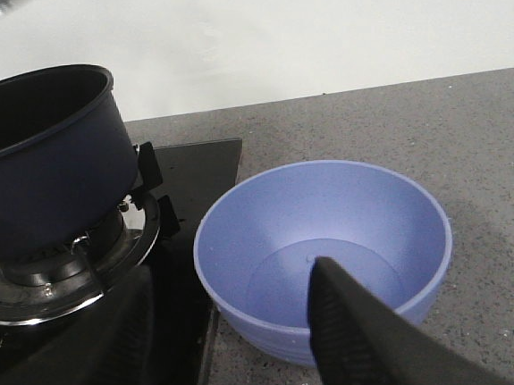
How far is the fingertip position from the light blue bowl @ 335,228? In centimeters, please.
23.4
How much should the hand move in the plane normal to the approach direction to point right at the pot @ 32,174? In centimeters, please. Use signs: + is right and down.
[-12.4, 2.8]
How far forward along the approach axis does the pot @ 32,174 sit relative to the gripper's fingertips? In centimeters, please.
16.4
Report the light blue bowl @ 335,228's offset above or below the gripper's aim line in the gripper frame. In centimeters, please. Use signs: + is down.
8.7
